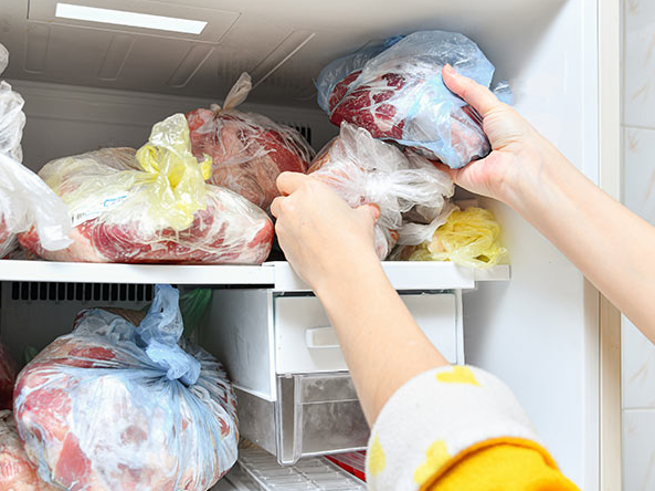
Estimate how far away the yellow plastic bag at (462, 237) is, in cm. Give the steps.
Opposite edges: (415, 247), (505, 258)
Actual size ≈ 11.0 cm
Apparent size = √((505 − 415)² + (258 − 247)²) = 91 px
Focal length ≈ 710 px
Depth = focal length × actual size ÷ apparent size = 710 × 11.0 ÷ 91 = 85.8 cm
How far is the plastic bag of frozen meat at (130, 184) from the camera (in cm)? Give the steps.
Opposite edges: (20, 235), (273, 240)
Actual size ≈ 25.5 cm
Apparent size = √((273 − 20)² + (240 − 235)²) = 253 px
Depth = focal length × actual size ÷ apparent size = 710 × 25.5 ÷ 253 = 71.6 cm
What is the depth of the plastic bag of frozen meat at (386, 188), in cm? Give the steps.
Opposite edges: (325, 146), (433, 233)
Actual size ≈ 16.1 cm
Apparent size = √((433 − 325)² + (233 − 146)²) = 139 px
Depth = focal length × actual size ÷ apparent size = 710 × 16.1 ÷ 139 = 82.2 cm
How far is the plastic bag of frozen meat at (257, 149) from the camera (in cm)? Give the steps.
Opposite edges: (185, 114), (268, 207)
Actual size ≈ 15.6 cm
Apparent size = √((268 − 185)² + (207 − 114)²) = 125 px
Depth = focal length × actual size ÷ apparent size = 710 × 15.6 ÷ 125 = 88.6 cm
